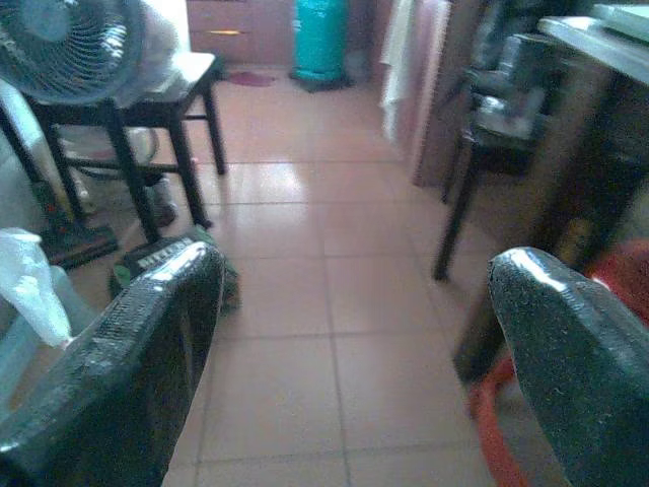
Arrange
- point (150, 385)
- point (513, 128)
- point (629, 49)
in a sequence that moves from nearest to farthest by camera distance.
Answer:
point (150, 385), point (629, 49), point (513, 128)

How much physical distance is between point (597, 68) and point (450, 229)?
0.602 m

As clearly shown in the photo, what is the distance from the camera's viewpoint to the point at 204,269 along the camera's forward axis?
0.088 meters

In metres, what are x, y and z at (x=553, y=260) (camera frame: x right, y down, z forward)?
(0.048, 0.004, 0.087)

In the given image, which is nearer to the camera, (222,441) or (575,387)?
(575,387)

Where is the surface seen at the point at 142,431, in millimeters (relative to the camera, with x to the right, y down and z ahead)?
(-28, 30, 63)

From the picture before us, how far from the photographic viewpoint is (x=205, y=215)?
1.307 metres

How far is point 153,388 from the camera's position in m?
0.065

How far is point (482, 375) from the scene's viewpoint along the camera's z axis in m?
0.872

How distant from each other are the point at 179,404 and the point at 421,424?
0.869 meters

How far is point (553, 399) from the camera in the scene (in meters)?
0.076

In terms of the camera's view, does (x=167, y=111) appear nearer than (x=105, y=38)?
No

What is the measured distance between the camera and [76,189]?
1.226 meters

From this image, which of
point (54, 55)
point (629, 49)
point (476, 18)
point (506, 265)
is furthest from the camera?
point (476, 18)

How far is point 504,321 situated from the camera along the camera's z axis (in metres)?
0.095

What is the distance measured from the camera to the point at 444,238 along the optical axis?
1.064m

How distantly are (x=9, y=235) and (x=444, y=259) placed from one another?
93.0 centimetres

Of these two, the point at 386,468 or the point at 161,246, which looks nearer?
the point at 386,468

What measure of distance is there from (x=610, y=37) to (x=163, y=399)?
584 mm

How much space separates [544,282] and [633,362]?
0.072 feet

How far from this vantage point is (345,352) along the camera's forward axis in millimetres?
959

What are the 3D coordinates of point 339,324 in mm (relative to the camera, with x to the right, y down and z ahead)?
(35, 211, 1023)

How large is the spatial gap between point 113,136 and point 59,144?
1.344 ft
